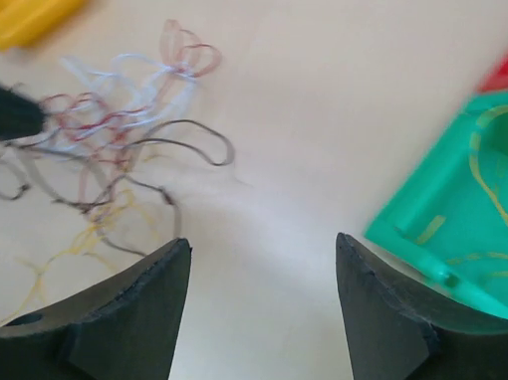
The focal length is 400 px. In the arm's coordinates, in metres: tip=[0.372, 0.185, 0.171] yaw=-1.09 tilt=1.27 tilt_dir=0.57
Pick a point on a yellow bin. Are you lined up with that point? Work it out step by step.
Yellow bin: pixel (7, 12)
Going straight down, the gripper lands at: (323, 294)
Offset right in the image: about -0.302 m
Offset up in the image: about 0.288 m
Image right, in the arm's axes = (cos(yaw), sin(yaw)) = (cos(-1.09), sin(-1.09)) = (0.462, -0.887)
Image up, in the arm's axes = (-sin(yaw), cos(yaw)) = (0.887, 0.462)
Move = offset right * image right + offset up * image up = -0.302 * (0.462, -0.887) + 0.288 * (0.887, 0.462) = (0.116, 0.401) m
Goal = tip + move = (0.372, 0.185) + (0.116, 0.401) = (0.488, 0.586) m
Distance to move = sqrt(0.116^2 + 0.401^2) = 0.417 m
Lined up (within 0.02 m)? 0.417 >= 0.02, so no
